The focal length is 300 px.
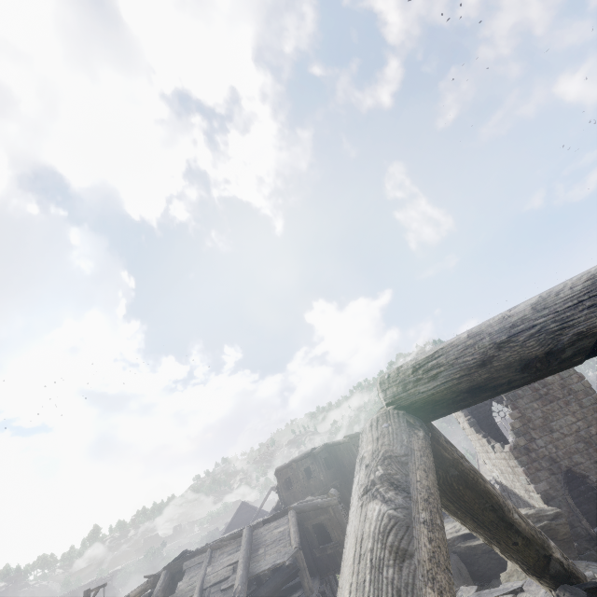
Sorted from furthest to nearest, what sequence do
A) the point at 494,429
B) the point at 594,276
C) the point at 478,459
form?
1. the point at 478,459
2. the point at 494,429
3. the point at 594,276

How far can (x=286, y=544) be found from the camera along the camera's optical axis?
1375cm

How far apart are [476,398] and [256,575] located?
15.8 m

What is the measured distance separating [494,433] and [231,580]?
19269 millimetres

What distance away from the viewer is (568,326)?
5.27 feet

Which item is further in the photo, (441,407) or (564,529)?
(564,529)

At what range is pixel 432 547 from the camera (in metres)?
1.25

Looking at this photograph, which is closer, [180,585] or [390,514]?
[390,514]

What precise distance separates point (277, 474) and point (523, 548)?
90.8 ft

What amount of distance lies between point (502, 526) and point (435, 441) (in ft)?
4.21

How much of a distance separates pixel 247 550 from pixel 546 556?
1521cm

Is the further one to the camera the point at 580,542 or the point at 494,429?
the point at 494,429

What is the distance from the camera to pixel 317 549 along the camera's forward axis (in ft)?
48.8

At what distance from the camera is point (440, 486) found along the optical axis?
2.27m

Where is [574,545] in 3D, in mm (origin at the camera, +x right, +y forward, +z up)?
(12272, 13289, -10984)

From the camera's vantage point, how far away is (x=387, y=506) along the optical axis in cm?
140

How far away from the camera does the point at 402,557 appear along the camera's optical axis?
1.18 meters

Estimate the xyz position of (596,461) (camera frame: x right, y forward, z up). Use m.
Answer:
(15.40, 15.42, -8.41)

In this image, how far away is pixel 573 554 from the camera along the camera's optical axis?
1311cm

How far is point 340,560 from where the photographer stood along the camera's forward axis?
1465 centimetres

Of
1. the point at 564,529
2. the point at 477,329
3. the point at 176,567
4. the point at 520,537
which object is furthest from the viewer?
the point at 176,567

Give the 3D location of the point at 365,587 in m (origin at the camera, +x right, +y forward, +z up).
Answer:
(0.25, 1.12, -1.08)

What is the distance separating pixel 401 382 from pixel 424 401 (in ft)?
0.63
